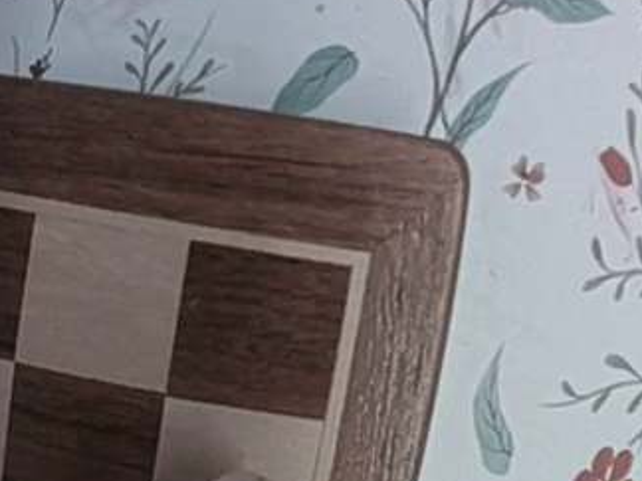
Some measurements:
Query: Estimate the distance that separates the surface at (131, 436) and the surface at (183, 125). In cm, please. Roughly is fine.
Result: Approximately 6 cm.
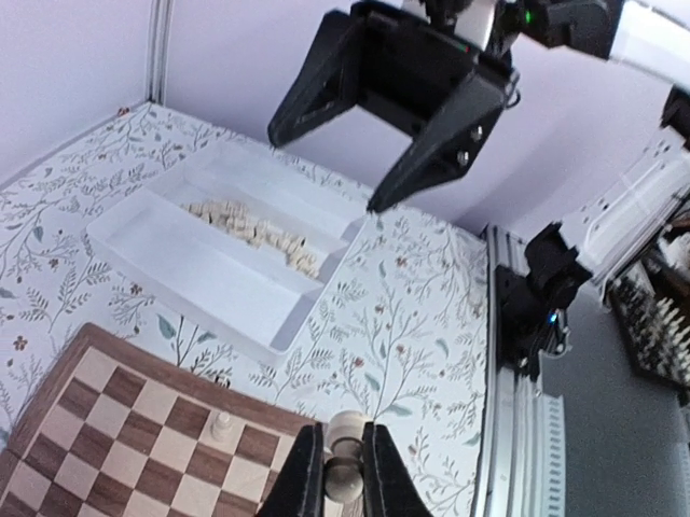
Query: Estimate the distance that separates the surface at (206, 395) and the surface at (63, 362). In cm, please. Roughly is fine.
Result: Approximately 13 cm.
